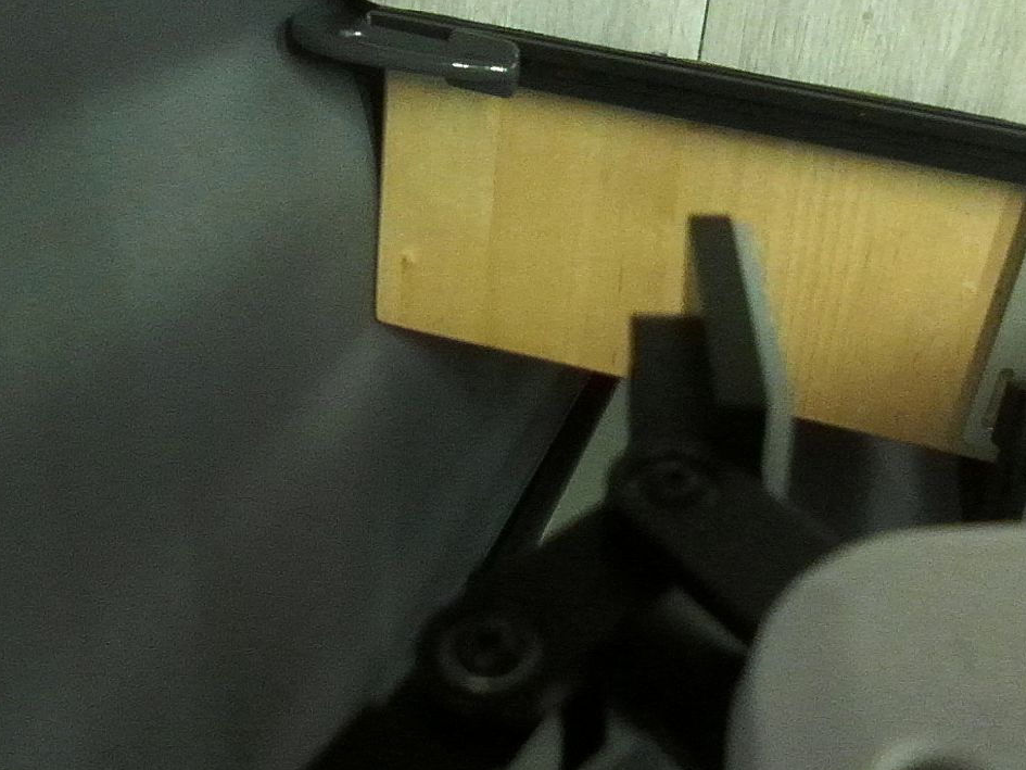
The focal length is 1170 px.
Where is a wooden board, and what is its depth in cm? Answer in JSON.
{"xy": [544, 188], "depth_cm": 54.6}
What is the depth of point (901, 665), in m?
0.073
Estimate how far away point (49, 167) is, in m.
0.385
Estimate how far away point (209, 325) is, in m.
0.473
